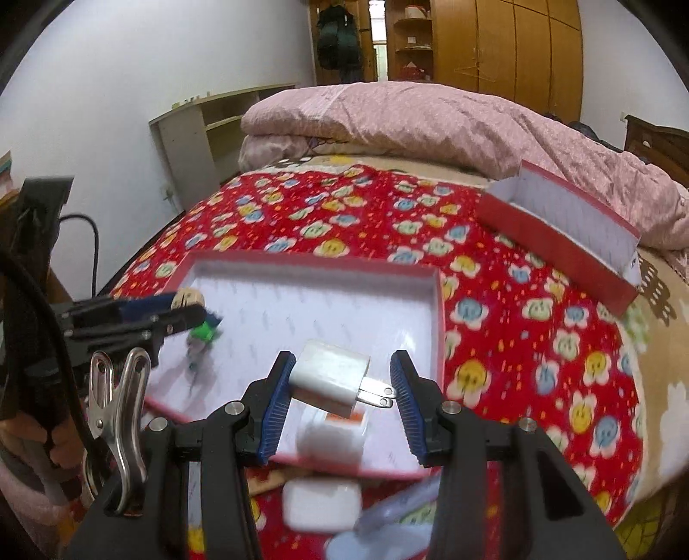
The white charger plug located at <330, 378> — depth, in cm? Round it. 10 cm.
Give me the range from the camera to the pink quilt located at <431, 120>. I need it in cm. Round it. Somewhere near 55 cm.
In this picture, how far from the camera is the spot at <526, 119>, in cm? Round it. Close to 49 cm.
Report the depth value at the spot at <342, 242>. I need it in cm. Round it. Roughly 32 cm.
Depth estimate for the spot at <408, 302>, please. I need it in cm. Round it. It's about 25 cm away.
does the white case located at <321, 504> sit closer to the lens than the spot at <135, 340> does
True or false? False.
